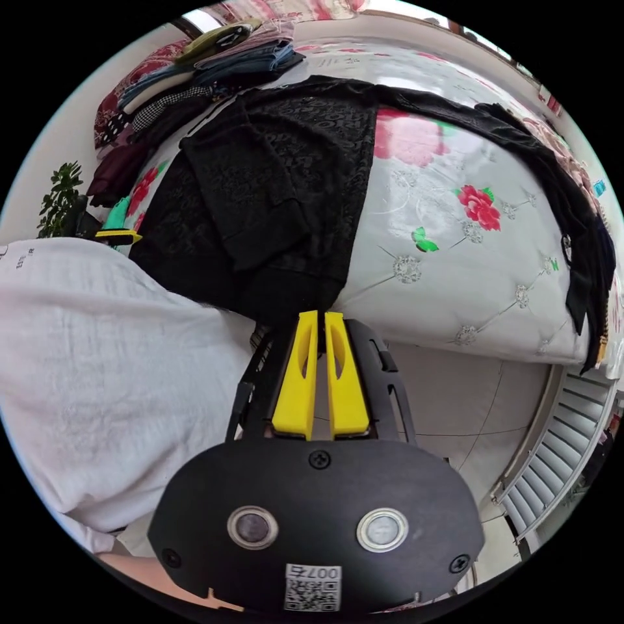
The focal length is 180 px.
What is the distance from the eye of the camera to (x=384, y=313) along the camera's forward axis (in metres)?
0.23

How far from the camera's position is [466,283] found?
20.4cm

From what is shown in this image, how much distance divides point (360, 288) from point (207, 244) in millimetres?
278

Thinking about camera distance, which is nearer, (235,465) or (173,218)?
(235,465)

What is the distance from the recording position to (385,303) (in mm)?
227

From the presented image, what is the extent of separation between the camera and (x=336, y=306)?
0.24 metres

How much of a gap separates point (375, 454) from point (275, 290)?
0.24 metres

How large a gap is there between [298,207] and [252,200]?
0.305 feet

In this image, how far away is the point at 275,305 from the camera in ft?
0.87

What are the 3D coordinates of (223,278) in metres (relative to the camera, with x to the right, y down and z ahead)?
(-0.149, -0.065, 0.279)

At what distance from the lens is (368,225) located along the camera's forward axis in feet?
0.78

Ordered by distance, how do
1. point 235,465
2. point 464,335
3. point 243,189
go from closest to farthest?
point 235,465, point 464,335, point 243,189

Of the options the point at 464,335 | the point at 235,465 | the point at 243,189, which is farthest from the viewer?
the point at 243,189

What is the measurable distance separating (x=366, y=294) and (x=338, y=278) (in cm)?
4.1

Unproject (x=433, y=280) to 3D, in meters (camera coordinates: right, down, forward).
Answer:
(0.163, -0.051, 0.214)

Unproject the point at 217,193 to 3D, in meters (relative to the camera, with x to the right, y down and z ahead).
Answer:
(-0.201, -0.261, 0.300)

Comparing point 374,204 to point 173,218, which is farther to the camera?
point 173,218

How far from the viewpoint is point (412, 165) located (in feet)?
0.73

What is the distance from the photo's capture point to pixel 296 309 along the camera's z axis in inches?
10.03

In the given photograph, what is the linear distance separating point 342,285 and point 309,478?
0.22 metres

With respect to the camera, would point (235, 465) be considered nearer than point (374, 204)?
Yes

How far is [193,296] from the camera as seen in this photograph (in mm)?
297

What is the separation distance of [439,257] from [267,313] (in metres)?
0.27
